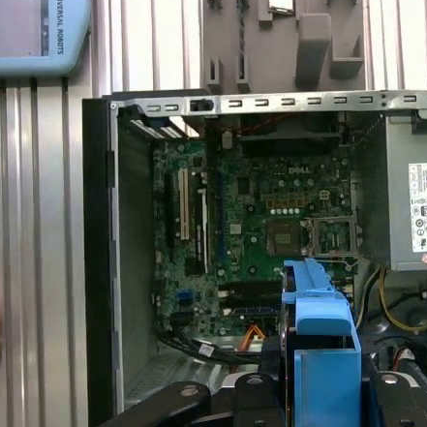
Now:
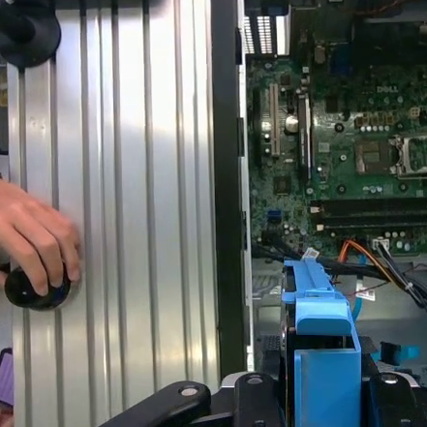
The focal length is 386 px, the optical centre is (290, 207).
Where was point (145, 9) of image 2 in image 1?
[64, 89]
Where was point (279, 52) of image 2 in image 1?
[191, 136]
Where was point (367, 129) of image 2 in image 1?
[277, 211]
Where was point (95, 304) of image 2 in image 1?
[14, 380]
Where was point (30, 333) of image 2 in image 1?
out of view
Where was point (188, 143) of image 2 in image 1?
hidden
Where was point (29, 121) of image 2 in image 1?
out of view
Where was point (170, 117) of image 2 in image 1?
hidden
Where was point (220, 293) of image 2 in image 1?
[90, 412]
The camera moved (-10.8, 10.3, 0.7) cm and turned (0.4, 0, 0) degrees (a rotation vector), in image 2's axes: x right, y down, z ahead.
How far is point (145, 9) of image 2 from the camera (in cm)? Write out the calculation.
Match in image 1: (64, 89)
Lens distortion: small
With the camera's turn undone = (64, 89) rotated by (-0.4, 0, 0) degrees = (64, 92)
Disparity in y = 92 − 9 = 83 px
Pixels from centre = 92 − 207 = -115 px
Depth = (focal length × move down − pixels from centre × move ahead) ÷ disparity = (386 × 10.3 − (-115) × 0.7) ÷ 83 = (3975.8 − (-80.5)) ÷ 83 = 4056.3 ÷ 83 = 48.9 cm
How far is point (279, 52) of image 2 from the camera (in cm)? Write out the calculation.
Match in image 1: (191, 136)
Lens distortion: small
With the camera's turn undone = (191, 136) rotated by (-0.4, 0, 0) degrees = (191, 139)
Disparity in x = 191 − 279 = -88 px
Pixels from centre = 191 − 290 = -99 px
Depth = (focal length × move right − pixels from centre × move ahead) ÷ disparity = (386 × (-10.8) − (-99) × 0.7) ÷ (-88) = (-4168.8 − (-69.3)) ÷ (-88) = -4099.5 ÷ (-88) = 46.6 cm
